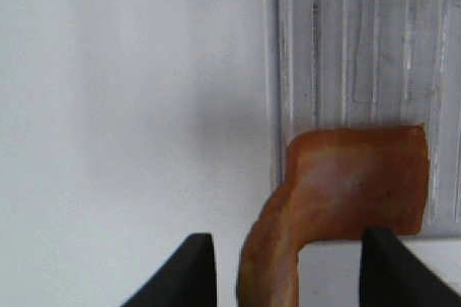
<question>how much to nudge the hand left or right for the bacon strip located at (336, 198)
(Unit: inches) Count left as positive.</question>
<answer>-0.8</answer>
<question>Moving forward 3 inches along where it's aimed, does the hand stay short of the bacon strip located at (336, 198)?</question>
<answer>nope</answer>
